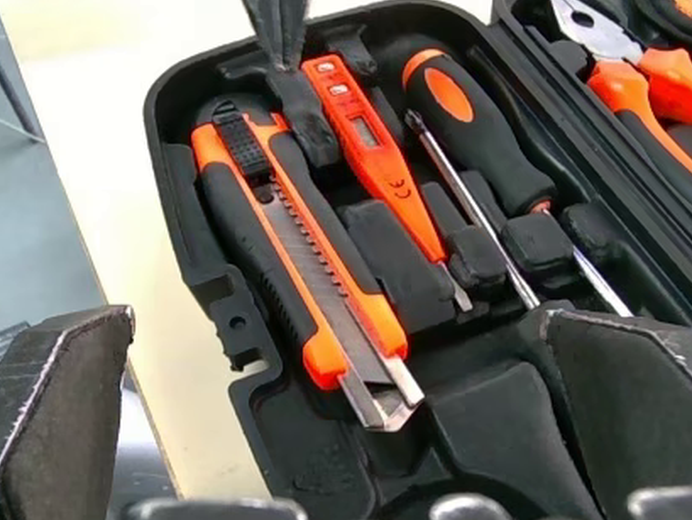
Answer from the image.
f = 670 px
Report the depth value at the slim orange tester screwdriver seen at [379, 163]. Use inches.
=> Roughly 9.5 inches.
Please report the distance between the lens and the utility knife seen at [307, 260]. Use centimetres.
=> Roughly 21.5 centimetres.
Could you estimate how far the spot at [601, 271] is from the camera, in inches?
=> Roughly 8.8 inches.
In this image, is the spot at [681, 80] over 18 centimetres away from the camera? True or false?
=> True.
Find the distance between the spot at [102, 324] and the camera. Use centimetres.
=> Roughly 8.8 centimetres.
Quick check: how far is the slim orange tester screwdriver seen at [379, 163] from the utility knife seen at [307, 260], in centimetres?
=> Roughly 4.9 centimetres.
